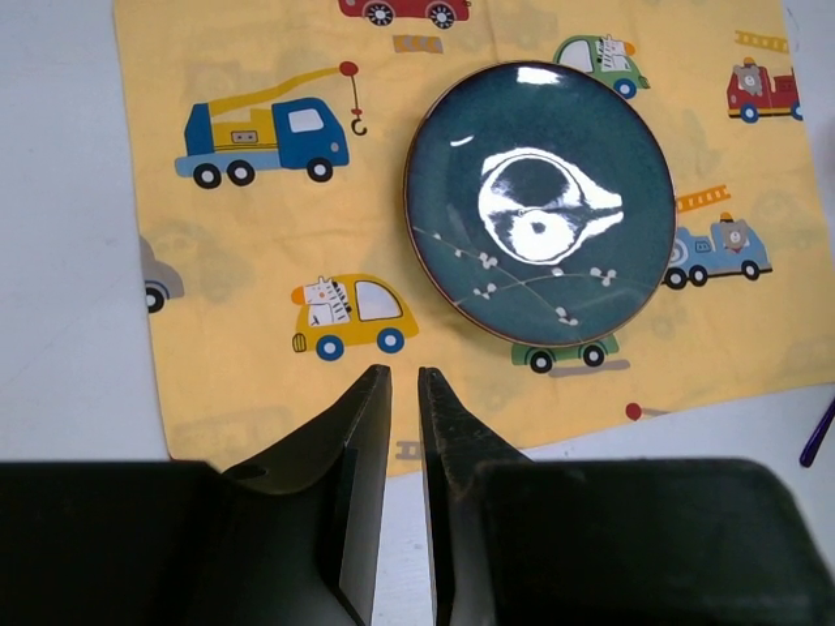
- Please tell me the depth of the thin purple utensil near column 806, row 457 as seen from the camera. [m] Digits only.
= 0.430
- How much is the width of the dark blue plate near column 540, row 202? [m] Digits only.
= 0.211
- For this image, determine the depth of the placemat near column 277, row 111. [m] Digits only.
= 0.359
